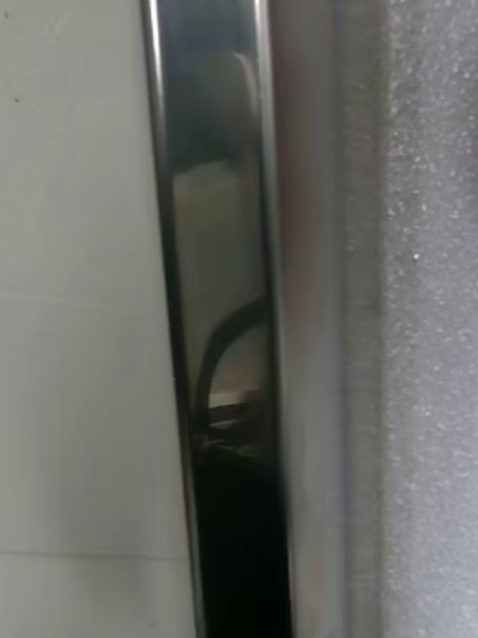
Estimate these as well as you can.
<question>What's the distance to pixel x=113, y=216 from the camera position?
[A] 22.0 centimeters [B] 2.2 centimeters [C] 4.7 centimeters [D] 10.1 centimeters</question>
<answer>[D]</answer>
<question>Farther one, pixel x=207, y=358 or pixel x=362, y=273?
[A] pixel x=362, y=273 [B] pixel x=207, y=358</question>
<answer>[A]</answer>
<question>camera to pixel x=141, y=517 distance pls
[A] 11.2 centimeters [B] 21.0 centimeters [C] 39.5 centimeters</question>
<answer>[A]</answer>
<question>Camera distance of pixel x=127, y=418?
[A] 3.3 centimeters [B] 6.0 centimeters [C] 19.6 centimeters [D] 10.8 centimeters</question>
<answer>[D]</answer>
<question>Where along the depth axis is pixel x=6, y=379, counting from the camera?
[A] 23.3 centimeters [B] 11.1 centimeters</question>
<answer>[B]</answer>
